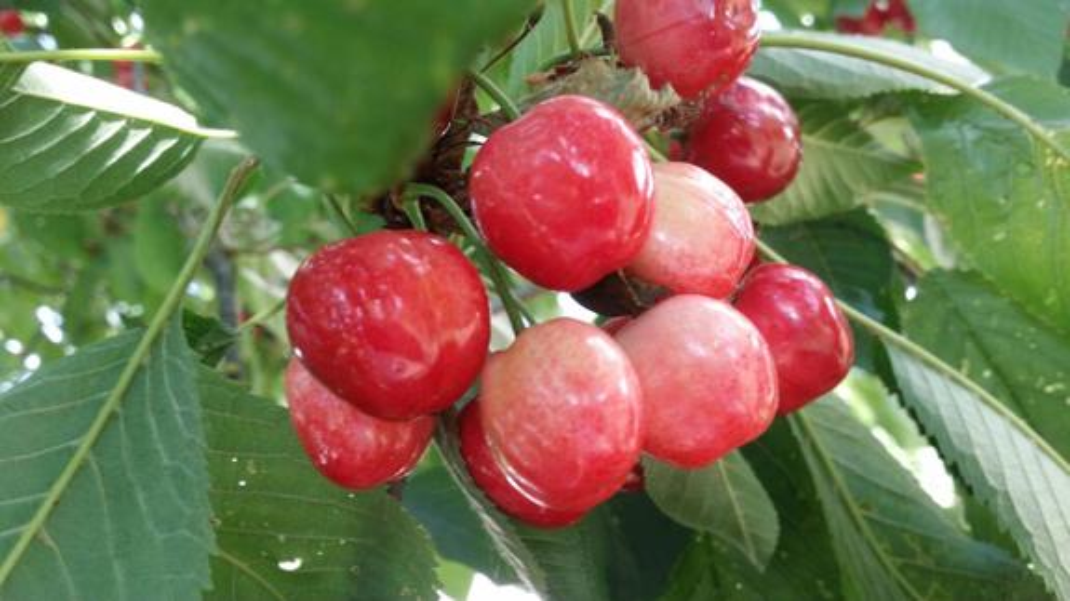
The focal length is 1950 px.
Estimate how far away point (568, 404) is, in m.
0.20
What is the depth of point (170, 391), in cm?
23.9
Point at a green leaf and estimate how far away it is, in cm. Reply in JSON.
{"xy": [851, 69], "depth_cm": 30.8}
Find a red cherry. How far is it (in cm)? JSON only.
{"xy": [391, 322], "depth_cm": 19.6}
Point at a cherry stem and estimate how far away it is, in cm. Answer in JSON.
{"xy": [482, 252], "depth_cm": 22.7}
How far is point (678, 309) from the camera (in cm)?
20.5
